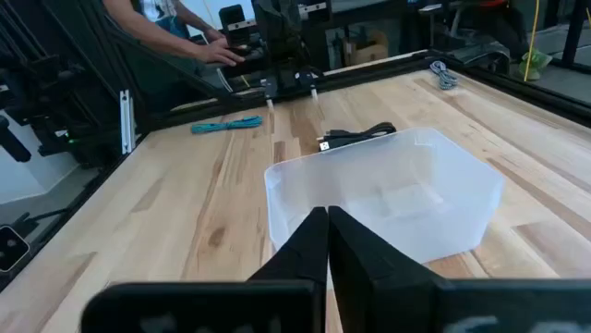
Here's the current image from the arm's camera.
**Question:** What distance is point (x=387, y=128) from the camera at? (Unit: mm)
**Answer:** 447 millimeters.

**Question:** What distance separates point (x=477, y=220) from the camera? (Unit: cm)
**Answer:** 27.4 centimeters.

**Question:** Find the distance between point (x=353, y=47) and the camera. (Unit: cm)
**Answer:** 347.4 centimeters.

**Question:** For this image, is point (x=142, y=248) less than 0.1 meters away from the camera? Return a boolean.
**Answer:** False

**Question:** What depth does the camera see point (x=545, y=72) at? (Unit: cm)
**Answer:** 276.7 centimeters.

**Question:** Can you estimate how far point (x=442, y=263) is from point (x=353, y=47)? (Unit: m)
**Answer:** 3.575 meters.

